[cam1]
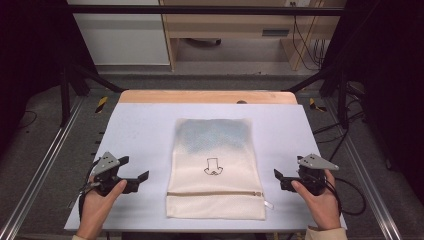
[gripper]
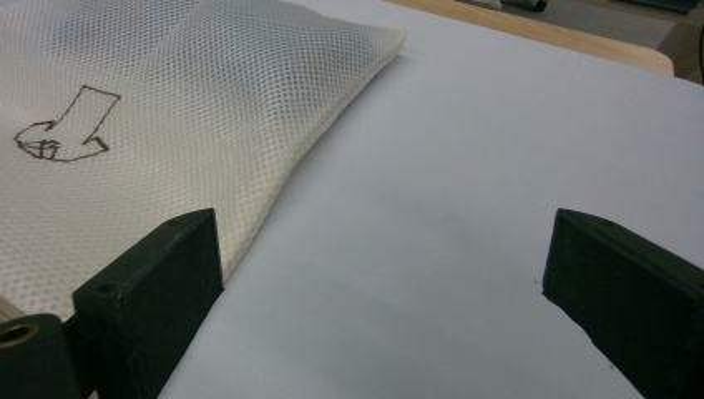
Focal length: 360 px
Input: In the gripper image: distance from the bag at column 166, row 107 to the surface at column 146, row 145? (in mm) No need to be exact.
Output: 29 millimeters.
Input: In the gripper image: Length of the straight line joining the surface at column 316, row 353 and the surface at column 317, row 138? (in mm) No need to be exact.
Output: 127 millimeters.
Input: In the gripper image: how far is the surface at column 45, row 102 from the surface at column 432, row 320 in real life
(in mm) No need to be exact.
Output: 278 millimeters.
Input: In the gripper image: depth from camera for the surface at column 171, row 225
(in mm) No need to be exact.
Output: 83 millimeters.
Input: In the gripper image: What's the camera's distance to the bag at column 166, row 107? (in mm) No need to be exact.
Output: 231 millimeters.
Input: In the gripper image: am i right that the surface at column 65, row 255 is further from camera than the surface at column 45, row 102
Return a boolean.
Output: False
